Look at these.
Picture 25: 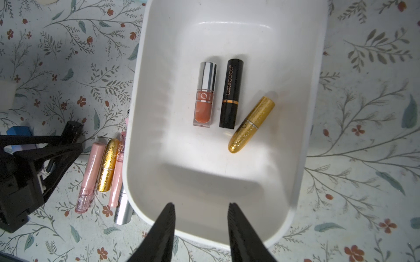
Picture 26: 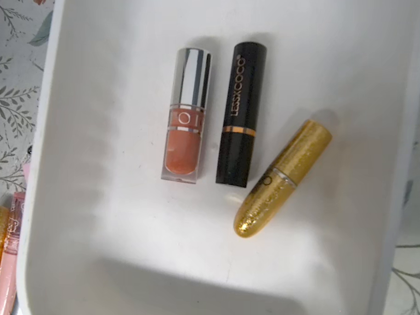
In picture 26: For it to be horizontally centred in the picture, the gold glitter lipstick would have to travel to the left.
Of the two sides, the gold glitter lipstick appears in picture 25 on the left.
